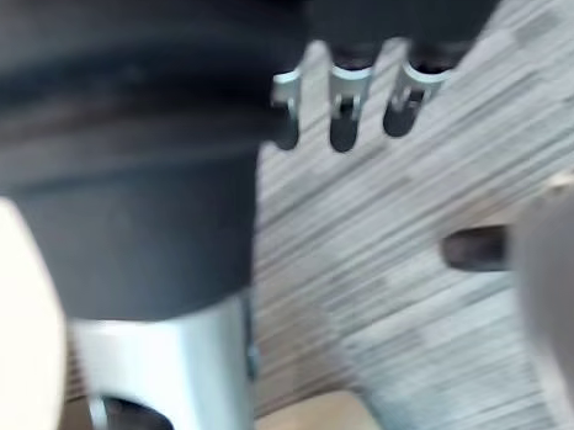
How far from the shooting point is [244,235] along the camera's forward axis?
0.213 ft

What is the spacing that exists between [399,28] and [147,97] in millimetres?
48

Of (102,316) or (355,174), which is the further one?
(355,174)

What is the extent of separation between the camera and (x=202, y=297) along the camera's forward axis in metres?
0.06

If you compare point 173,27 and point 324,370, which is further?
point 324,370

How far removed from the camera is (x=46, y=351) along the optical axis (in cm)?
51.6

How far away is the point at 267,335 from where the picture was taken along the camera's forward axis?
64.9 centimetres

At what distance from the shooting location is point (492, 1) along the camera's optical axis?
0.227 ft

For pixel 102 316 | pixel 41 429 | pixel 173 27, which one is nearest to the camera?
pixel 173 27

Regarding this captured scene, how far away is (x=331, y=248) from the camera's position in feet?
2.04

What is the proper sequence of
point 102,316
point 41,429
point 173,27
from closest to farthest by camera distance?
point 173,27 < point 102,316 < point 41,429

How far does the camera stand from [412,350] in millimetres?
547

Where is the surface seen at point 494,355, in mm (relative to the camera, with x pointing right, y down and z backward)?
(285, 193, -502)

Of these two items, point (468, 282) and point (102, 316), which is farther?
point (468, 282)

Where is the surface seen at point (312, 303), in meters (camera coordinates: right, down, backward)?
(0.043, 0.151, -0.623)

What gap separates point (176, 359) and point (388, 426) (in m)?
0.59

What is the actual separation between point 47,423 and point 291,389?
0.36 meters

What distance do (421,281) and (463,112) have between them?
0.26 m

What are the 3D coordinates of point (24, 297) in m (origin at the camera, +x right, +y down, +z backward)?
(-0.399, 0.125, -0.550)

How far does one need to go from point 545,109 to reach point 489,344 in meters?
0.34

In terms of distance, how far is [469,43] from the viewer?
0.274 ft

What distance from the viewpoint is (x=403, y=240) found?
0.58m

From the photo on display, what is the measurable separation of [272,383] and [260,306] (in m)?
0.14
